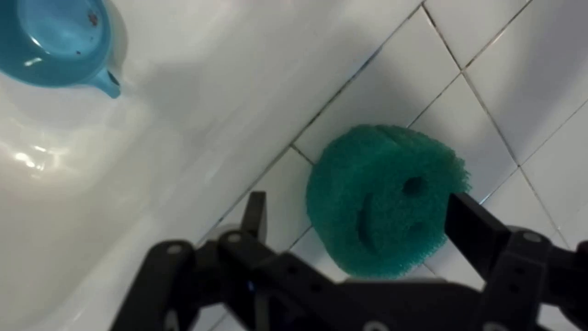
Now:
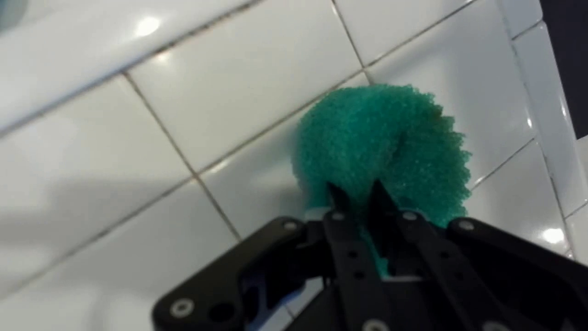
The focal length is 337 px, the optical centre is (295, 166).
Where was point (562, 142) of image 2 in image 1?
out of view
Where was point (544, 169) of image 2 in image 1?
out of view
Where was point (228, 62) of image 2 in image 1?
[354, 108]
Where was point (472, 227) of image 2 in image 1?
on the gripper
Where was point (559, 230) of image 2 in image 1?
out of view
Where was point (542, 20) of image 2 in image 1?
out of view
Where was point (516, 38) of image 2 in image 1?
out of view
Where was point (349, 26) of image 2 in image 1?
[447, 40]
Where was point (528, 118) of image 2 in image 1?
out of view
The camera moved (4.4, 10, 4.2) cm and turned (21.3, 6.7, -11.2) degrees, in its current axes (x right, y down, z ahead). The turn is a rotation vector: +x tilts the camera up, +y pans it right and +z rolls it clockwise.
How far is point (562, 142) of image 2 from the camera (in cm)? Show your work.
Same point in image 1: out of view, so can't triangulate
Depth: about 26.8 cm
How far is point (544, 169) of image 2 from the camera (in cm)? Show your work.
Same point in image 1: out of view, so can't triangulate
Depth: about 26.5 cm
